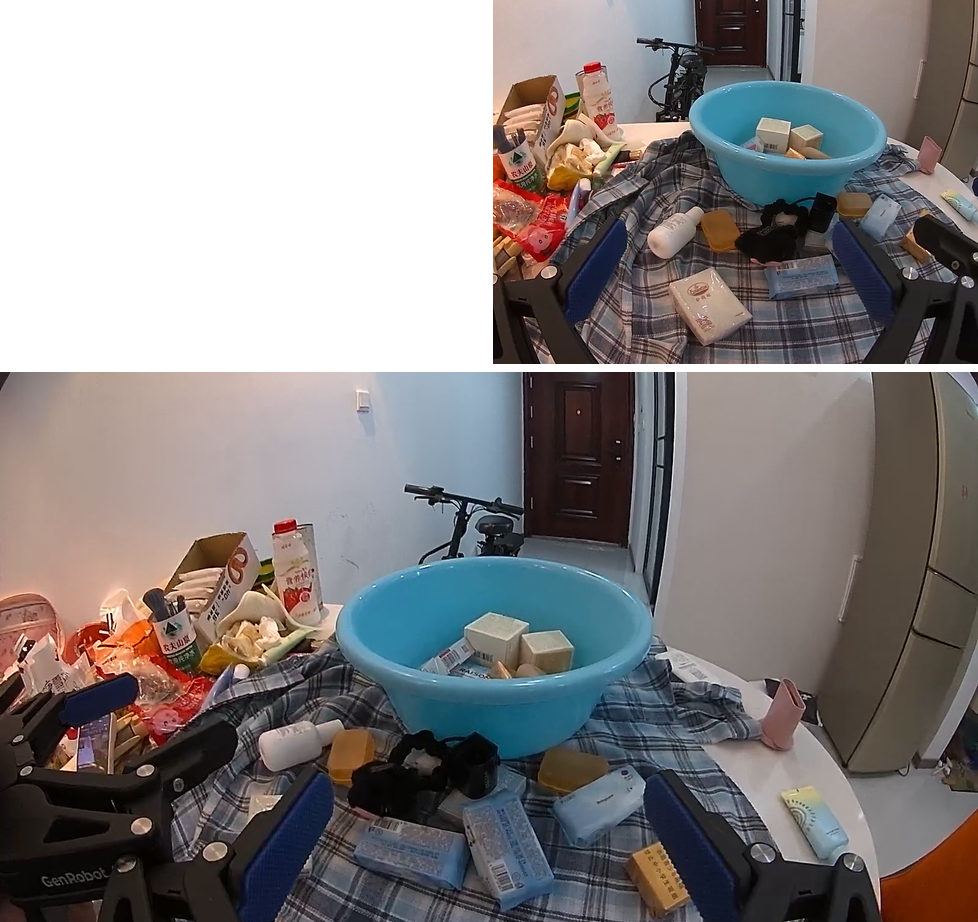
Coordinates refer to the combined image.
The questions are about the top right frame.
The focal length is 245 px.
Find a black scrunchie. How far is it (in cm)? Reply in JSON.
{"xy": [768, 242], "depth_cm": 24.8}
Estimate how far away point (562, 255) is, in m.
0.231
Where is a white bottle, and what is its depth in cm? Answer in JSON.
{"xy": [672, 233], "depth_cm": 26.9}
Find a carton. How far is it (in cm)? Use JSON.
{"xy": [534, 110], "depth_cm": 38.9}
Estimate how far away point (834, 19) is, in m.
1.302
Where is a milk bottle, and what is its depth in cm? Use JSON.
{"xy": [598, 106], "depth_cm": 46.2}
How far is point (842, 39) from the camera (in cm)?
136.6
